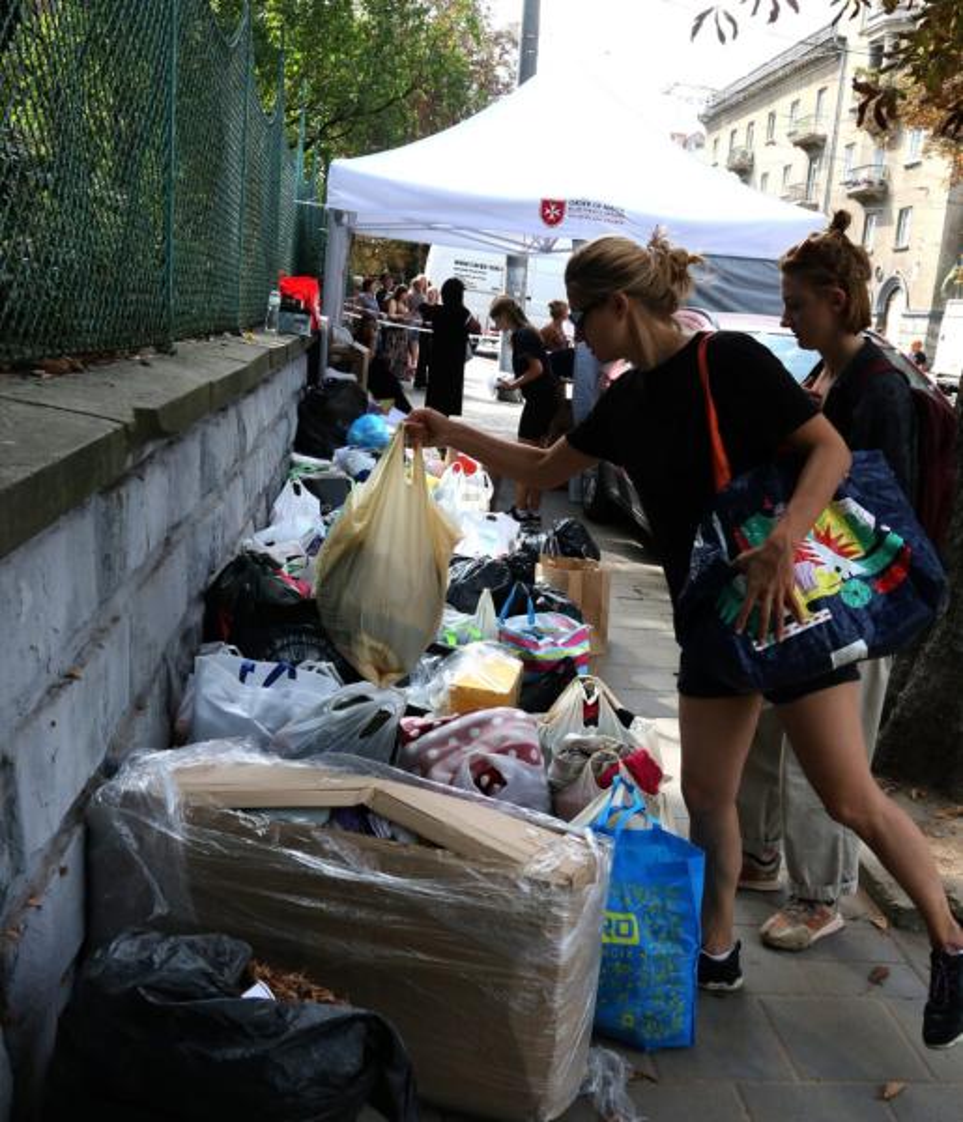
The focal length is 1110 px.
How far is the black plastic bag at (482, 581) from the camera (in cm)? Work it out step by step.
Edges: (448, 586), (509, 586)
True size ~ 29.2 cm
Apparent size = 509 - 448 = 61 px
Distance from the camera = focal length * true size / apparent size = 1110 * 29.2 / 61 = 531.3 cm
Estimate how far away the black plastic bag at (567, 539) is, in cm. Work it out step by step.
Edges: (541, 549), (600, 549)
True size ~ 33.0 cm
Apparent size = 600 - 541 = 59 px
Distance from the camera = focal length * true size / apparent size = 1110 * 33.0 / 59 = 620.8 cm
